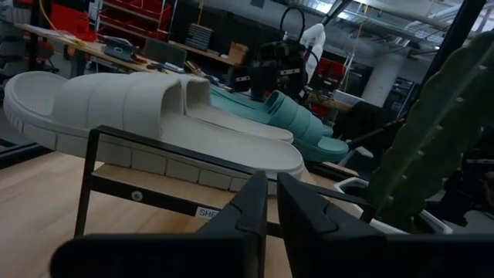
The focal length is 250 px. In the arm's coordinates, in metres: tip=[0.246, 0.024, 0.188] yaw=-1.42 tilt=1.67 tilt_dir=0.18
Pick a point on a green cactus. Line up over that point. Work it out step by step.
Green cactus: at (443, 131)
Spot straight below the gripper: below the image
Gap right in the image ≈ 0.184 m
Gap up in the image ≈ 0.150 m
Image right, in the arm's axes = (cos(yaw), sin(yaw)) = (cos(-1.42), sin(-1.42)) = (0.150, -0.989)
Image up, in the arm's axes = (-sin(yaw), cos(yaw)) = (0.989, 0.150)
Move = gap right · image right + gap up · image up = 0.184 · (0.150, -0.989) + 0.150 · (0.989, 0.150) = (0.176, -0.159) m
New position = tip + move = (0.246, 0.024) + (0.176, -0.159) = (0.422, -0.135) m
Length of the move = √(0.176² + (-0.159)²) = 0.237 m
Lined up already (within 0.02 m)? 0.237 ≥ 0.02, so no
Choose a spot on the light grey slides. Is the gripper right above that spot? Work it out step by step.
Light grey slides: at (147, 108)
Spot straight below the gripper: below the image
Gap right in the image ≈ -0.084 m
Gap up in the image ≈ 0.070 m
Image right, in the arm's axes = (cos(yaw), sin(yaw)) = (cos(-1.42), sin(-1.42)) = (0.150, -0.989)
Image up, in the arm's axes = (-sin(yaw), cos(yaw)) = (0.989, 0.150)
Move = gap right · image right + gap up · image up = -0.084 · (0.150, -0.989) + 0.070 · (0.989, 0.150) = (0.057, 0.094) m
New position = tip + move = (0.246, 0.024) + (0.057, 0.094) = (0.303, 0.118) m
Length of the move = √(0.057² + 0.094²) = 0.110 m
Lined up (within 0.02 m)? 0.110 ≥ 0.02, so no
